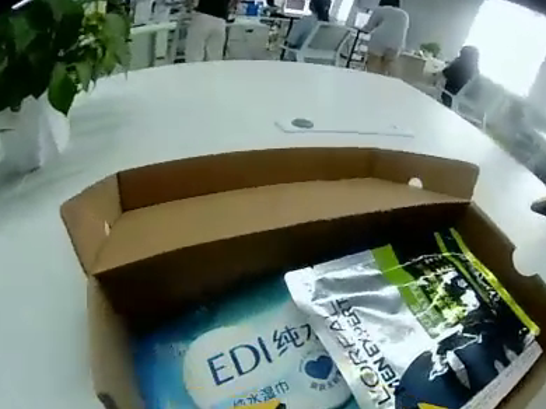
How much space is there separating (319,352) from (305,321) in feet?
0.070

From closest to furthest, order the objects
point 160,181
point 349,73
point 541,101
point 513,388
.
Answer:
point 513,388 < point 160,181 < point 349,73 < point 541,101

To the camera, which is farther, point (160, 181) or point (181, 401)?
point (160, 181)

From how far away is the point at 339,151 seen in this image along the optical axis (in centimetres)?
33.9

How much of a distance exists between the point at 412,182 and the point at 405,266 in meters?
0.148

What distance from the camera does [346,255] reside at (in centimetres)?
19.7

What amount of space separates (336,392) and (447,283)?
0.109 m

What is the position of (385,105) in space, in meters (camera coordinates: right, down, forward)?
(0.277, -0.272, 0.711)

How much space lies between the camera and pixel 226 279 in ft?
0.561

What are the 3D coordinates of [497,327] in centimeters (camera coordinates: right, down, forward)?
(14.8, 7.7, 14.1)

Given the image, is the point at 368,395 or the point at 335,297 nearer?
the point at 368,395

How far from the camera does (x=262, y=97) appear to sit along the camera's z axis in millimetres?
615

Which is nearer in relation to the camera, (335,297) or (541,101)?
(335,297)

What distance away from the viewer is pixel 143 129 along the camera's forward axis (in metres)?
0.464

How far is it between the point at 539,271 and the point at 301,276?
1.250 feet

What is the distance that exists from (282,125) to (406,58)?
331.7 cm

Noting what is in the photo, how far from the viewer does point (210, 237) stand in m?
0.157

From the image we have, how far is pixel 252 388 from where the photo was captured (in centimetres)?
13.5

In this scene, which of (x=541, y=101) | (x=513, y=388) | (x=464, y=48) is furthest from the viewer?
(x=541, y=101)

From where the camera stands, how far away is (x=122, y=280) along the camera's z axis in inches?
5.48

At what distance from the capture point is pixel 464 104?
2279mm

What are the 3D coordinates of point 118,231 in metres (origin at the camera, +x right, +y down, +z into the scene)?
(-0.116, 0.013, 0.198)

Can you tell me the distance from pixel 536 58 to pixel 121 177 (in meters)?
4.945
